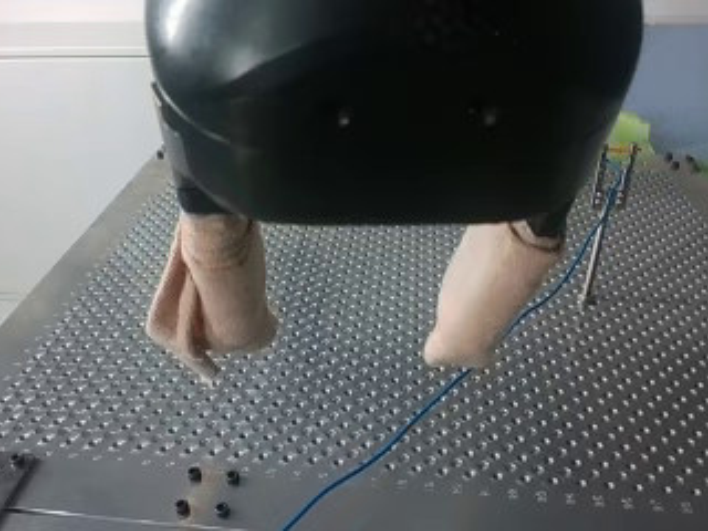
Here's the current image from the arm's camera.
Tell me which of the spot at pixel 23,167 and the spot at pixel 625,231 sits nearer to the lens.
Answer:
The spot at pixel 625,231.
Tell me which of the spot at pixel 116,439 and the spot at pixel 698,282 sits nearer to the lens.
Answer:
The spot at pixel 116,439.
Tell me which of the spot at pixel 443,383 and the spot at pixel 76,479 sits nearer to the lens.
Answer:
The spot at pixel 76,479.
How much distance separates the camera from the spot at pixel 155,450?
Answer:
About 0.535 m.
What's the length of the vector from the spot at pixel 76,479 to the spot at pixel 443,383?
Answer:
About 0.317 m.
